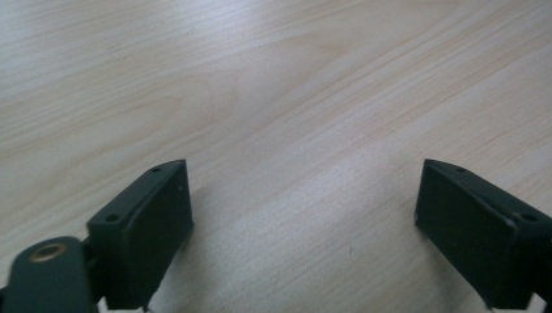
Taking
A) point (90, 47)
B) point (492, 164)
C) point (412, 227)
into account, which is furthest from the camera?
point (90, 47)

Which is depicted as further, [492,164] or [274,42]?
[274,42]

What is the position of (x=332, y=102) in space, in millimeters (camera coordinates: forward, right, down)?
(131, 26, -25)

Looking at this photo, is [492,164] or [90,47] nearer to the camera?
[492,164]

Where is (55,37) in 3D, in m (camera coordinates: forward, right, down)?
(0.152, -0.120, -0.065)

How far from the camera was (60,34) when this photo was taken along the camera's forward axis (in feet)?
0.502

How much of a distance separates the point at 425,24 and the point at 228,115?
4.71 inches

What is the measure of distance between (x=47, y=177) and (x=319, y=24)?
0.491 ft

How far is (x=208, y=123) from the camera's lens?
0.127 meters

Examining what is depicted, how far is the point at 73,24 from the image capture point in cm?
15.7

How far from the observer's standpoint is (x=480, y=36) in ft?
0.499

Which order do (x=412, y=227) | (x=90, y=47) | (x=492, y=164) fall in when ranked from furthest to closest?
(x=90, y=47), (x=492, y=164), (x=412, y=227)

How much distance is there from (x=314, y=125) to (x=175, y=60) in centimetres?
7.9

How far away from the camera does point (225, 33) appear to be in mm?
153

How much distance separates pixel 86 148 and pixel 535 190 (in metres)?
0.186

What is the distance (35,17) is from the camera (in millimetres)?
159

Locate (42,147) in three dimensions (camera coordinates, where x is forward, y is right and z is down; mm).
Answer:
(121, -101, -4)

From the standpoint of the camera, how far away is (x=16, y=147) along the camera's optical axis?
0.121m

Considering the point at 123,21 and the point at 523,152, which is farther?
the point at 123,21

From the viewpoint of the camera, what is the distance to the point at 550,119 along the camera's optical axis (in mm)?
127

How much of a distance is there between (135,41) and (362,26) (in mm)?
124

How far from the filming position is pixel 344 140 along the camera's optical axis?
0.400 ft

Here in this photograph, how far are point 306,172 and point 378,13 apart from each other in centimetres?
10.6
